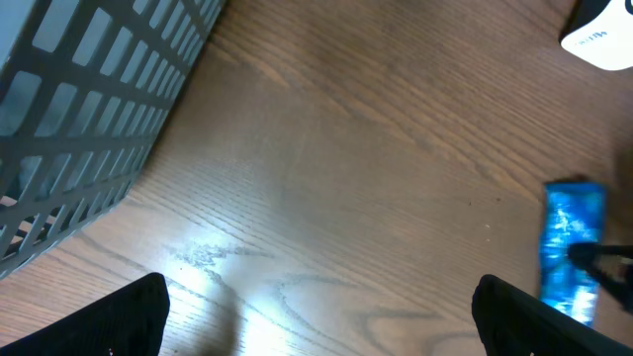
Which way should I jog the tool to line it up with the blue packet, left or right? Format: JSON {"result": "right"}
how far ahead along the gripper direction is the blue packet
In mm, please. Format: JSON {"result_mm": 276}
